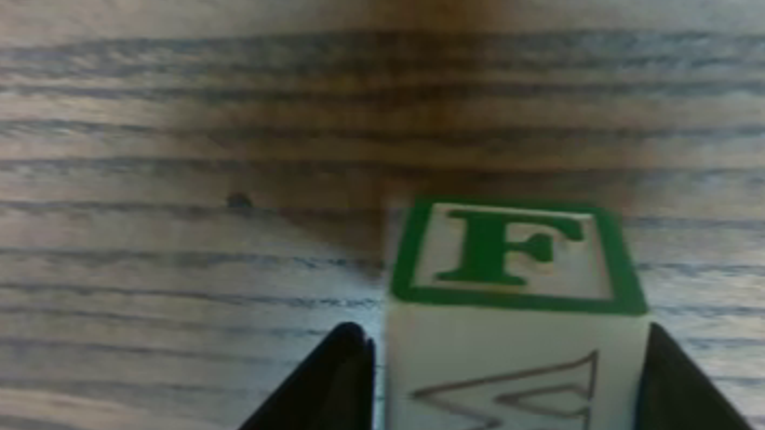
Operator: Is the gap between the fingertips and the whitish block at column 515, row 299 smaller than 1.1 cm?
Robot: nope
